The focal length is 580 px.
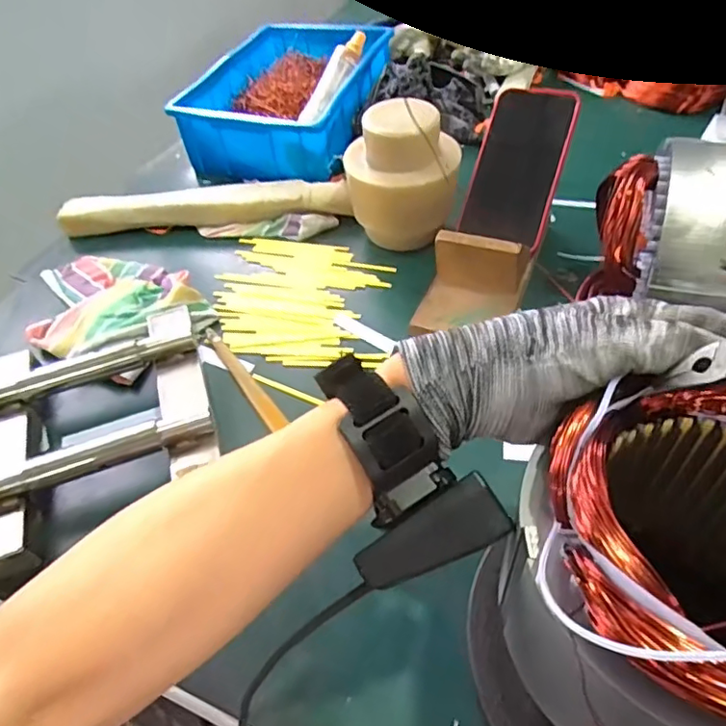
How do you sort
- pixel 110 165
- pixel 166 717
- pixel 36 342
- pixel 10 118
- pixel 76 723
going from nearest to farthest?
pixel 76 723
pixel 36 342
pixel 166 717
pixel 10 118
pixel 110 165

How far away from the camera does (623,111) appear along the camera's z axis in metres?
0.767

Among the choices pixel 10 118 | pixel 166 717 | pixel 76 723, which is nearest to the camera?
pixel 76 723

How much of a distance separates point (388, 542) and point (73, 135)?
1546 millimetres

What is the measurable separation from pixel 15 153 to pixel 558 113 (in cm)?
130.7

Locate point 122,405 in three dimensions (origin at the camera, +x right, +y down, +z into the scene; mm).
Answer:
(-211, 38, 511)

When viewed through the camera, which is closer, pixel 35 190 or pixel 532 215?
pixel 532 215

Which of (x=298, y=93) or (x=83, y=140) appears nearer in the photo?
(x=298, y=93)

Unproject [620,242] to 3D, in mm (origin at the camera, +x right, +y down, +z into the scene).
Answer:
(179, -84, 405)

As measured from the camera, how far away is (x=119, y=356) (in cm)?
47.6

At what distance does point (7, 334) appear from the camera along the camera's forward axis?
56.9 centimetres

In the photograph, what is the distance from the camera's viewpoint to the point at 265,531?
0.238 metres

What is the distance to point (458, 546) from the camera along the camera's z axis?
0.261 m

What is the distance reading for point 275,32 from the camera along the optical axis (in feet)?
2.771

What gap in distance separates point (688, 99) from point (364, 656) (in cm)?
75.8

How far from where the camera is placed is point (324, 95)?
2.260 feet

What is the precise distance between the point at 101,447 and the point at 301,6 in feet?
4.622

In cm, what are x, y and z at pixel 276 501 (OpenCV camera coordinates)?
(-3.6, 5.7, 24.1)

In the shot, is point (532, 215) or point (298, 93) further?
point (298, 93)

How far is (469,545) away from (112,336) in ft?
1.310

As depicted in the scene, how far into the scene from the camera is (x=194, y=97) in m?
0.728

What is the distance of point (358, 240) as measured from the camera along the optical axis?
635 mm

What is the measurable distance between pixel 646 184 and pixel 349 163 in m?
0.277
